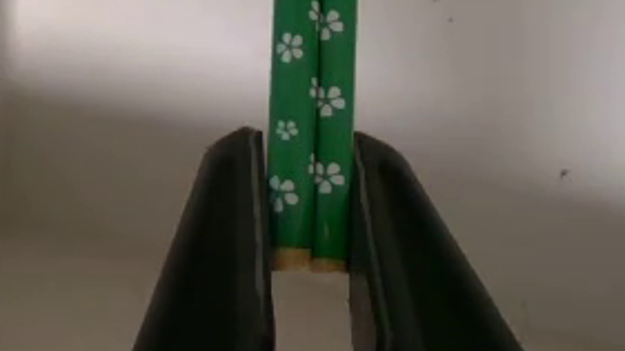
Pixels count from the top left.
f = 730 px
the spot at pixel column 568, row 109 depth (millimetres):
258
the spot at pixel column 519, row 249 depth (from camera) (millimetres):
279
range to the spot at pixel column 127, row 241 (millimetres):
291
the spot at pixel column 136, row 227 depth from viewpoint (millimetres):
292
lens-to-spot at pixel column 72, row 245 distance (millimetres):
280
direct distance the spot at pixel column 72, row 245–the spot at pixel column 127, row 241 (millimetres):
22
